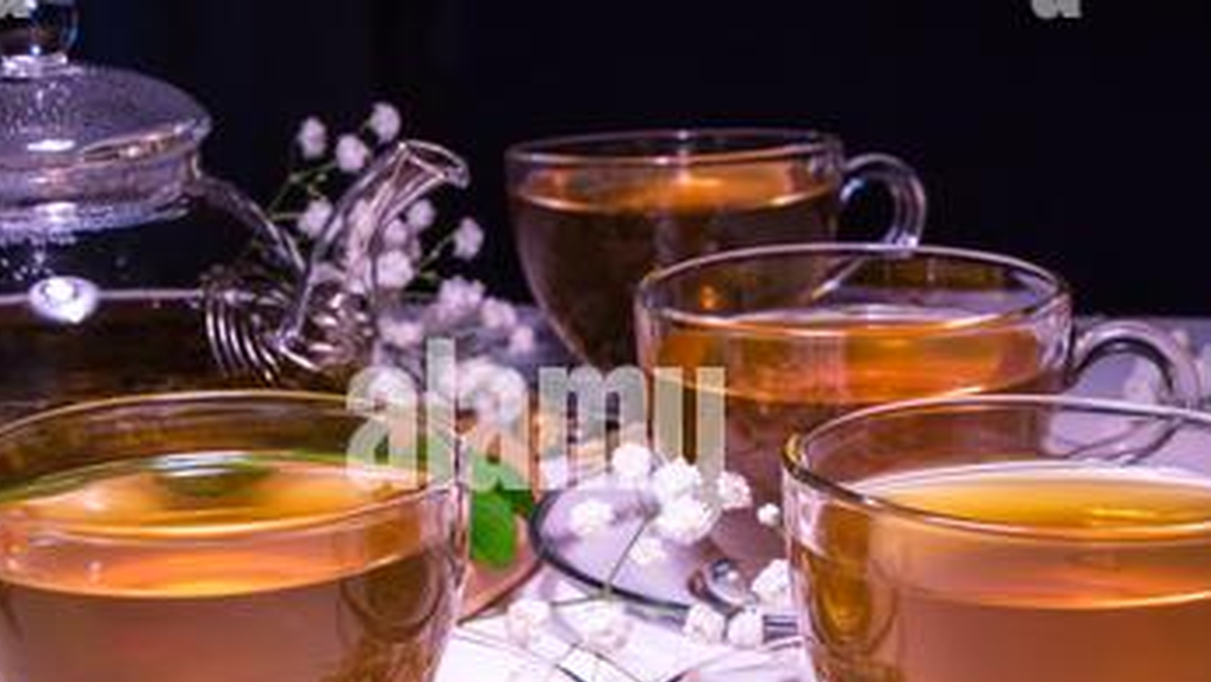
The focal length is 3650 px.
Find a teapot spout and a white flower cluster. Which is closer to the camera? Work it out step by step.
Teapot spout: pixel (355, 267), depth ≈ 85.9 cm
White flower cluster: pixel (418, 267), depth ≈ 105.4 cm
Depths: 85.9 < 105.4
Closer: teapot spout
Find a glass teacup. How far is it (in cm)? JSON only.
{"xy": [183, 617], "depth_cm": 63.5}
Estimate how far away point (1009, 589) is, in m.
0.627
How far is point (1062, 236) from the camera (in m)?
1.167
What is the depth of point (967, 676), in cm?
63.5
